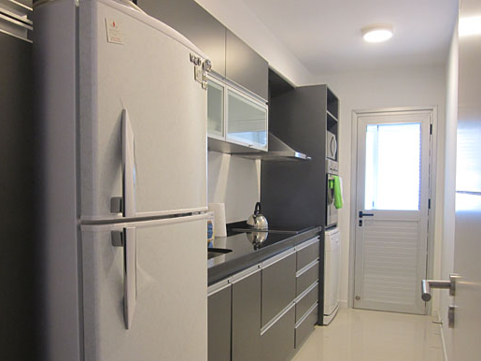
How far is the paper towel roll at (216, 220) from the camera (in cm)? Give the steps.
Endpoints: (216, 202), (219, 237)
Physical span: about 24.3 cm
Span in the image = sqrt((219 - 216)^2 + (237 - 202)^2) = 35 px
Focal length: about 430 px
Distance = focal length * physical span / span in the image = 430 * 24.3 / 35 = 298.5 cm
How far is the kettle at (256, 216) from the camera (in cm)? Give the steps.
Endpoints: (258, 201), (258, 230)
Physical span: about 24.5 cm
Span in the image = 230 - 201 = 29 px
Distance = focal length * physical span / span in the image = 430 * 24.5 / 29 = 363.3 cm
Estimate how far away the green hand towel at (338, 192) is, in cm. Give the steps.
Endpoints: (336, 175), (338, 209)
Physical span: about 34.9 cm
Span in the image = sqrt((338 - 336)^2 + (209 - 175)^2) = 34 px
Distance = focal length * physical span / span in the image = 430 * 34.9 / 34 = 441.4 cm
